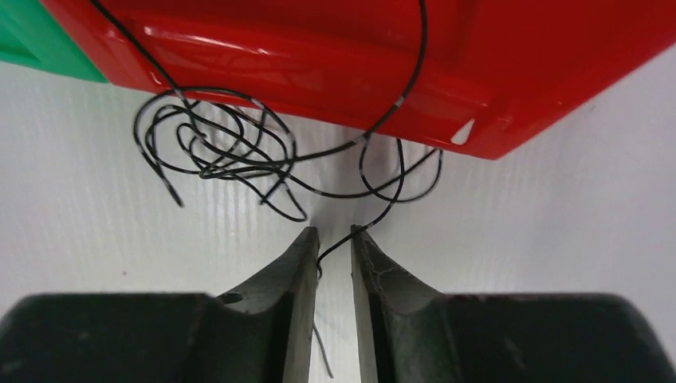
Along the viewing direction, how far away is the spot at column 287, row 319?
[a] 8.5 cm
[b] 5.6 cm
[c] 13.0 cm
b
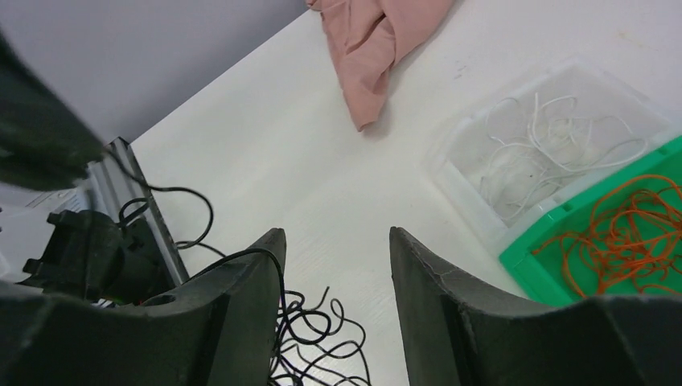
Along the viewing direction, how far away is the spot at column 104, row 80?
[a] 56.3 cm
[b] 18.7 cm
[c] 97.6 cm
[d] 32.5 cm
a
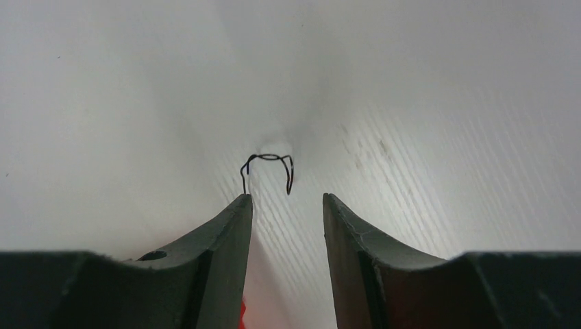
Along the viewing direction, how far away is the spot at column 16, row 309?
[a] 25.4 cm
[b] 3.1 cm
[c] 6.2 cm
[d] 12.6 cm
b
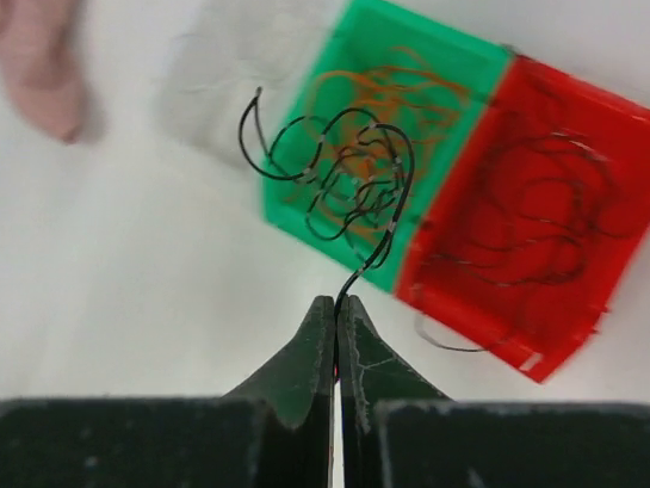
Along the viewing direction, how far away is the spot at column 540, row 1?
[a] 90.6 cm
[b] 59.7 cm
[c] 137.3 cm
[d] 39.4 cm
d
